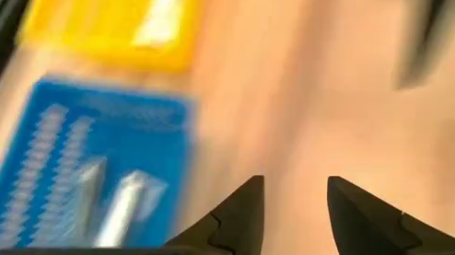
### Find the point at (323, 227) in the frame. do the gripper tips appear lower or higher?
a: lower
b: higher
b

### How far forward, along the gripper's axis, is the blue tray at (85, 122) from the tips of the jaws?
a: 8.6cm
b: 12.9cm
b

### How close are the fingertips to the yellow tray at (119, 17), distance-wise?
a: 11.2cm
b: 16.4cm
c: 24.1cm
c

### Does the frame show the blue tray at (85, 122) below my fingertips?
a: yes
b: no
b

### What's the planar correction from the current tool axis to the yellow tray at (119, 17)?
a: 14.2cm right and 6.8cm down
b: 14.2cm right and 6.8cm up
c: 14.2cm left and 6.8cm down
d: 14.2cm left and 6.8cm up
d

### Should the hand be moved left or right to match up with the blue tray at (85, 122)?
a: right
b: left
b

